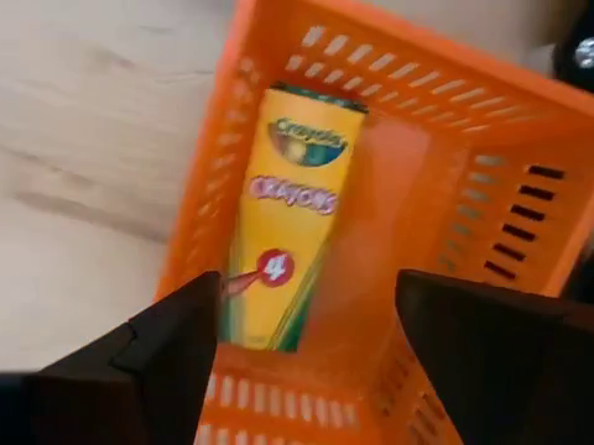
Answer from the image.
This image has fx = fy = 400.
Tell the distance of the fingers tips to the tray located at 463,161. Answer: 9.1 cm.
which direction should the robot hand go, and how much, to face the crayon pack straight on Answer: 0.6 cm to the left / 1.0 cm up.
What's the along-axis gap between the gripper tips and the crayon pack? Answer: 3.4 cm.
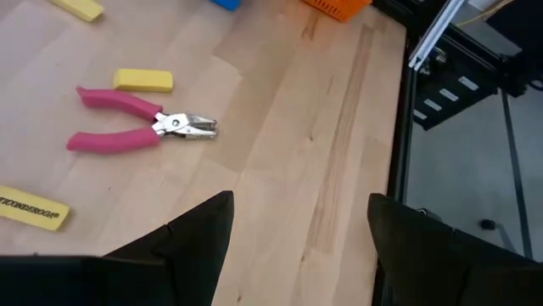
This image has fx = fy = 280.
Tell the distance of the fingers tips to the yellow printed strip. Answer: 23.4 cm.
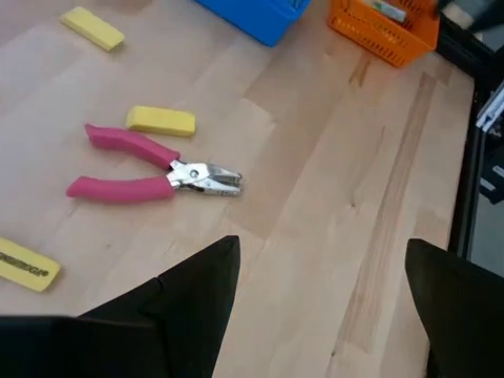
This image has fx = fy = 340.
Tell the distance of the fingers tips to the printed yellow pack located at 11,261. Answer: 23.1 cm.
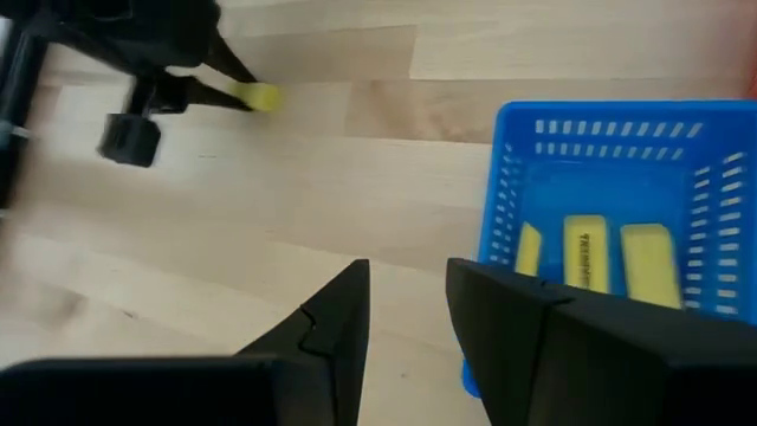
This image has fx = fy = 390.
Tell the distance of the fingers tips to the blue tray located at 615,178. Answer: 18.0 cm.
